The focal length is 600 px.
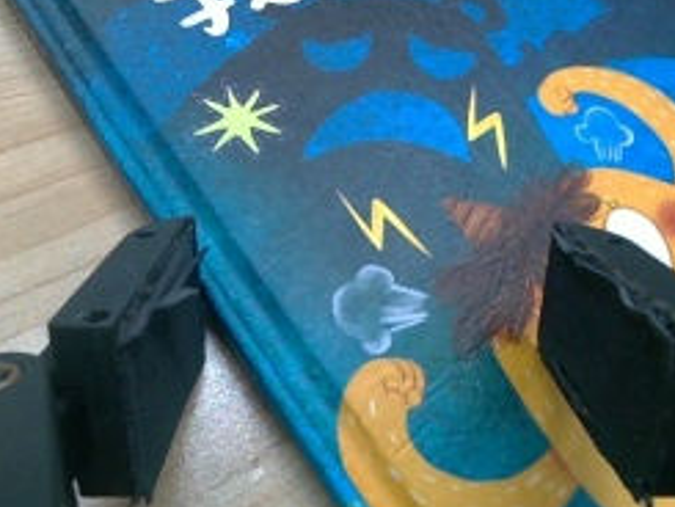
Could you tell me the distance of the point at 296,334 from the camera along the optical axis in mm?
95

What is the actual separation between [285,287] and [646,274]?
0.175ft

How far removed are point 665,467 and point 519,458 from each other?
25mm

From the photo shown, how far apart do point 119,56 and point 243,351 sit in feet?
0.22

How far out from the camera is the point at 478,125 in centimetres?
12.7

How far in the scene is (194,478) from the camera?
9.5 cm

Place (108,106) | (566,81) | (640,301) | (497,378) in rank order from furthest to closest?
(566,81) > (108,106) > (497,378) > (640,301)

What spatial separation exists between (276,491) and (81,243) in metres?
0.06

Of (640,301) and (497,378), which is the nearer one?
(640,301)

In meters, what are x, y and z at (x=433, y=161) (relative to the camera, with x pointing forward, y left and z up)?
(0.119, -0.019, 0.018)

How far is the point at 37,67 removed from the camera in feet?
0.43

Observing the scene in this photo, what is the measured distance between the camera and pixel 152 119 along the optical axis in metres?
0.11

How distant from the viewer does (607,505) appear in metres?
0.09

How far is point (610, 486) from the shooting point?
0.295 feet

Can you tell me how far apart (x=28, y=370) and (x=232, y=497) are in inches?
1.67

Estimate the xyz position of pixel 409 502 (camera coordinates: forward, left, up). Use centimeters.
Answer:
(9.3, -1.1, -3.9)

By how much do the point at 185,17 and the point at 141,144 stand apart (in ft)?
0.11

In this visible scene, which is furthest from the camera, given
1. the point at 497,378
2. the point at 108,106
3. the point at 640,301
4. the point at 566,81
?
the point at 566,81

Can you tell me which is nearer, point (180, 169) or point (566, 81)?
point (180, 169)

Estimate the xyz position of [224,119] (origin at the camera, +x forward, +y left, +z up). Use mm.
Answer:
(114, 21, 25)

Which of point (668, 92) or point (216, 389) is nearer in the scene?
point (216, 389)

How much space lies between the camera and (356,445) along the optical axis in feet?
0.29

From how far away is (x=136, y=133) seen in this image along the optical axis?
0.11m
